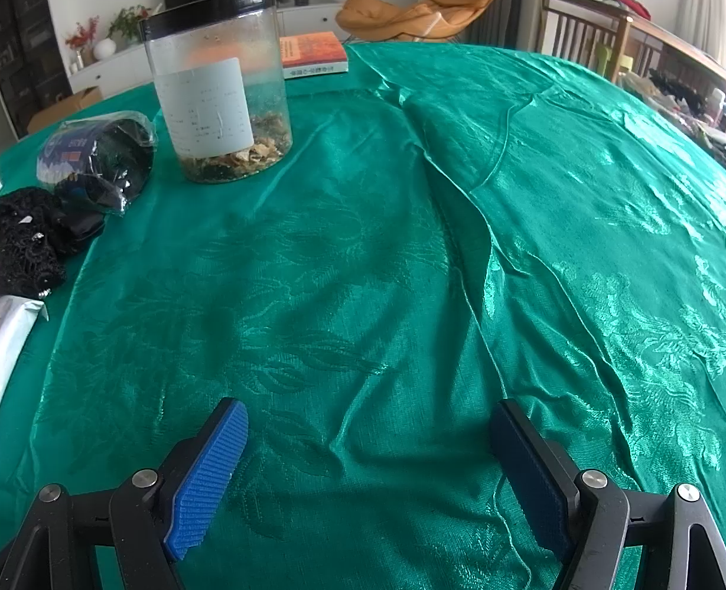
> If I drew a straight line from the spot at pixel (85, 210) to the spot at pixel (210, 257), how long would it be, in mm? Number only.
104
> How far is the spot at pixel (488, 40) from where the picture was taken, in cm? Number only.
196.2
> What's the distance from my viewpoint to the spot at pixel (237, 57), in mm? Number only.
163
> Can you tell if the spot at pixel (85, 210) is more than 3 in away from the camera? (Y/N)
Y
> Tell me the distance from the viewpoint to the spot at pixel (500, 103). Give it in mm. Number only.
303
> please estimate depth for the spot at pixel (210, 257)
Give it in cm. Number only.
17.1
